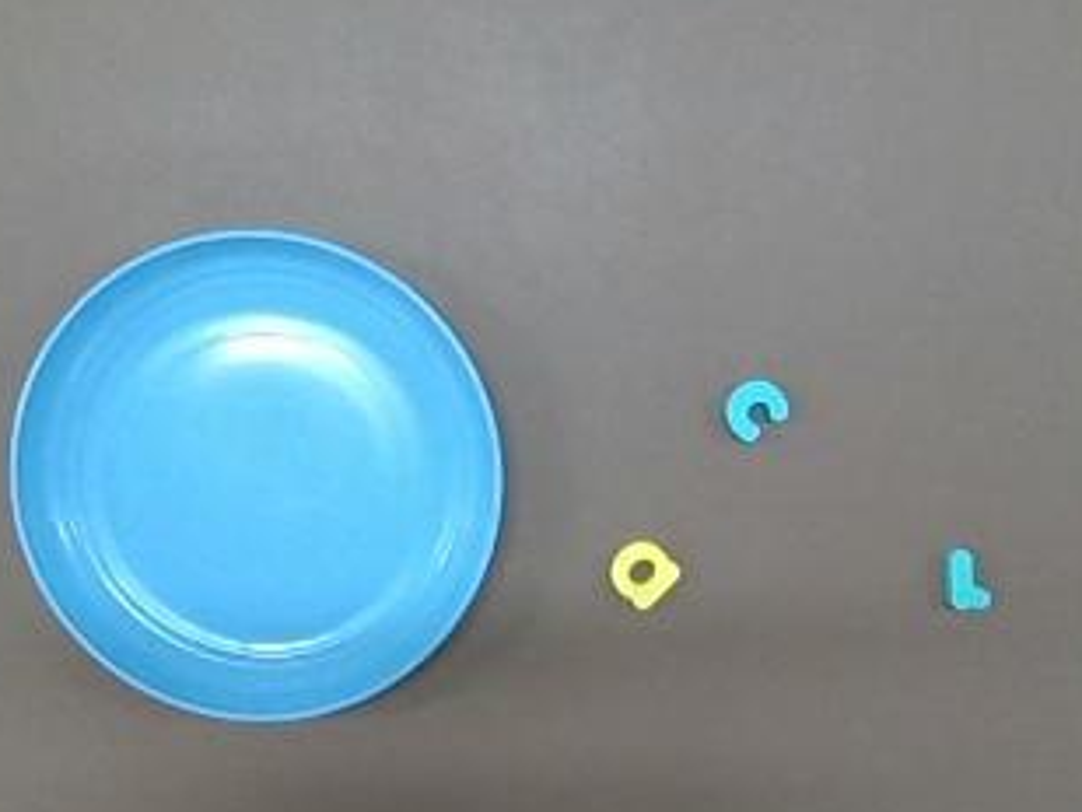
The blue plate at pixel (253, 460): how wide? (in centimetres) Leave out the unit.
19.8
